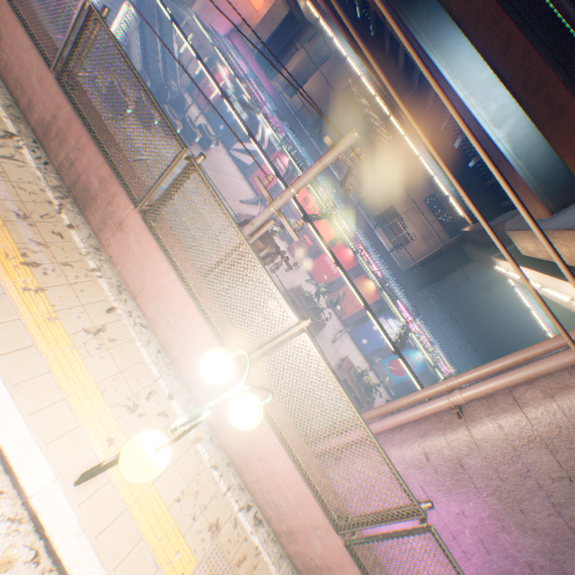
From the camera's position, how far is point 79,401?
10.7 feet

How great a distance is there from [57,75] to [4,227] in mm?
2406

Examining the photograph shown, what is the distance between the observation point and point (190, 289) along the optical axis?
393cm

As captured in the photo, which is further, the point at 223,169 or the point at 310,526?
the point at 223,169

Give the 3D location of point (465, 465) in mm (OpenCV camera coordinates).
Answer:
(2794, 2794, 4504)

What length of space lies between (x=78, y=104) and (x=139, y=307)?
307 centimetres

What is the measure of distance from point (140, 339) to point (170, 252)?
1383 mm

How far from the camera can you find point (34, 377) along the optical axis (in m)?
3.07

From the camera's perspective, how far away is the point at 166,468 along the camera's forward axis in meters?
3.57

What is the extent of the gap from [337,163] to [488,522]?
46.7 meters

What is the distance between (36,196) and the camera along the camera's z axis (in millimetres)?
4207

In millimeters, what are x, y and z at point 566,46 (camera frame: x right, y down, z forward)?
(5962, -5156, 6145)

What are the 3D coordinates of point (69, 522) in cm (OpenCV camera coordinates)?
(-204, 220, 270)

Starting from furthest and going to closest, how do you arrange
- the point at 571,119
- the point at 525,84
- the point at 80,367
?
1. the point at 525,84
2. the point at 571,119
3. the point at 80,367

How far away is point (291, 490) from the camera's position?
3.88m

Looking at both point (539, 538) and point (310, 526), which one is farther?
point (539, 538)

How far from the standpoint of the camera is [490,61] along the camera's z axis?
802cm

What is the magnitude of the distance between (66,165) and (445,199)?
4478 centimetres

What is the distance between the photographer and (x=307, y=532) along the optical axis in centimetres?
389

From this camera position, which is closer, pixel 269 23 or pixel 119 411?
pixel 119 411

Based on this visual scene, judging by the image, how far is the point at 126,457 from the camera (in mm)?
1694

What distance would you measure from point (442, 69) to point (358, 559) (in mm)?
15298

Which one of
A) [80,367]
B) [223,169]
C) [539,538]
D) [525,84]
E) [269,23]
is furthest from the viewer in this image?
[269,23]
